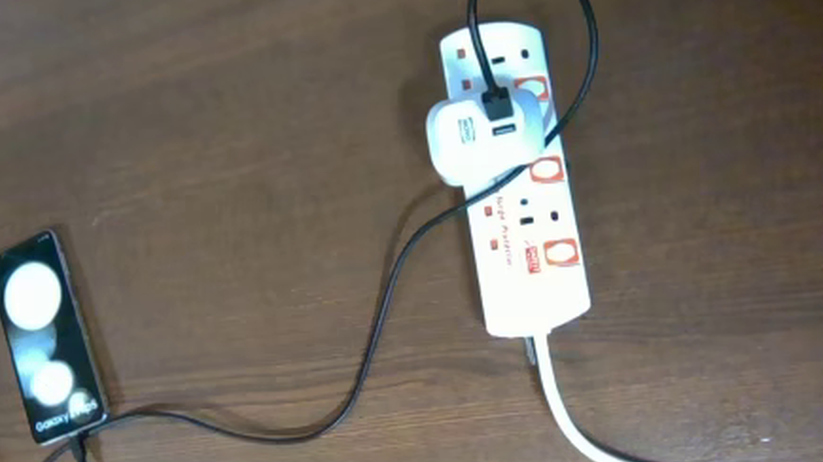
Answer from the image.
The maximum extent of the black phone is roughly 16.5cm.
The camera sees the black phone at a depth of 50.6cm.
